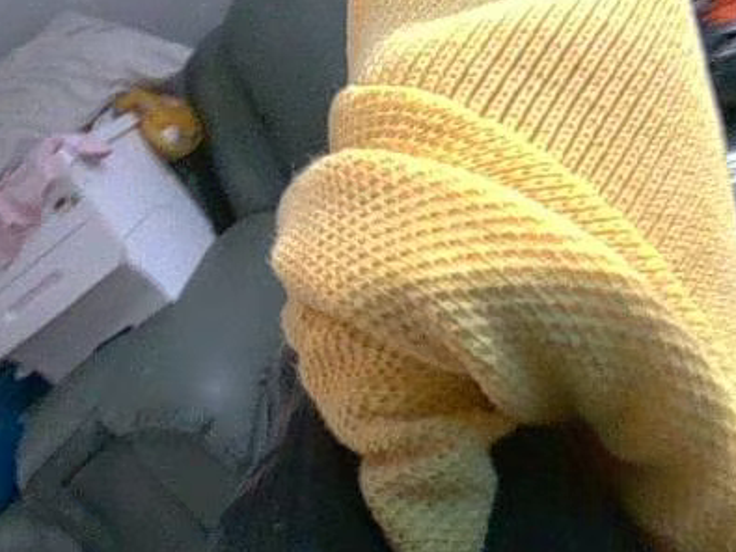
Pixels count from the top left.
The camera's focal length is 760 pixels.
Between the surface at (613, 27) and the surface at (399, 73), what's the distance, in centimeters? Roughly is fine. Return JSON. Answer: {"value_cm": 2}
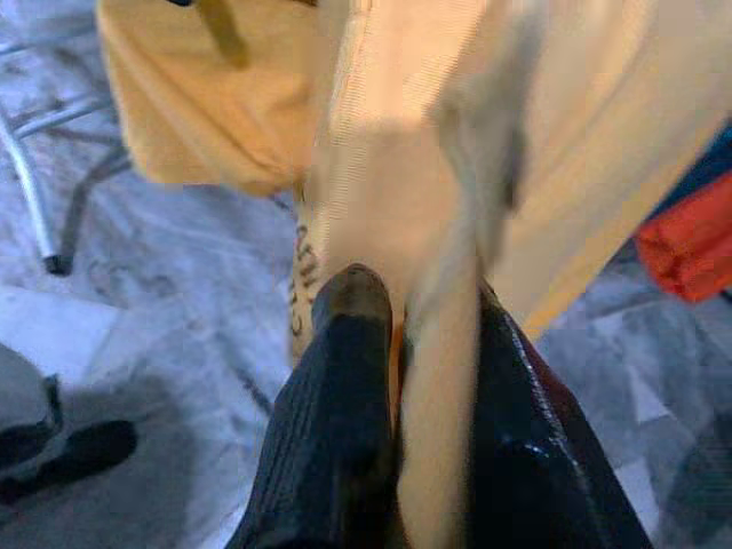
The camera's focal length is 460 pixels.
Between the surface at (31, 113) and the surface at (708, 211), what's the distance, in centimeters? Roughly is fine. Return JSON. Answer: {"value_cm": 134}
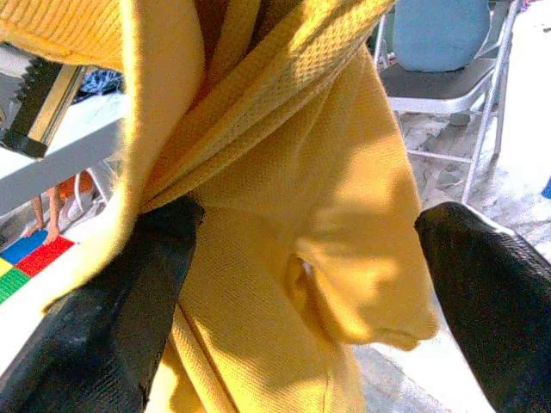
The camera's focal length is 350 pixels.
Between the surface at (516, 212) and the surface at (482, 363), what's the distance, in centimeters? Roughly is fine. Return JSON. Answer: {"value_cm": 109}
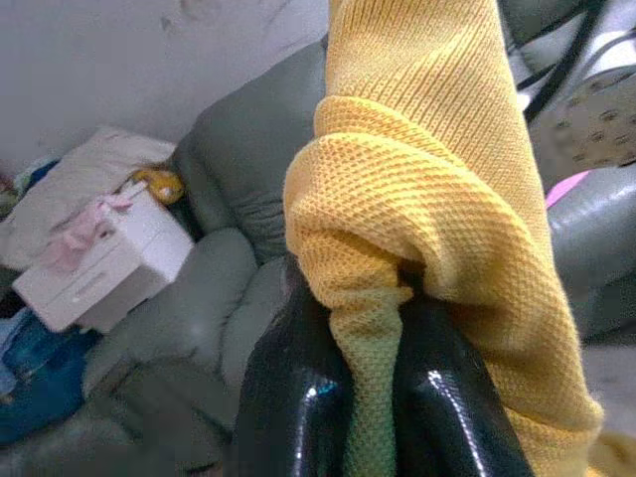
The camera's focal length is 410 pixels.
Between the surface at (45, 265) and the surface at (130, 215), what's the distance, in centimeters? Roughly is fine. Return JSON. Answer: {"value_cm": 25}
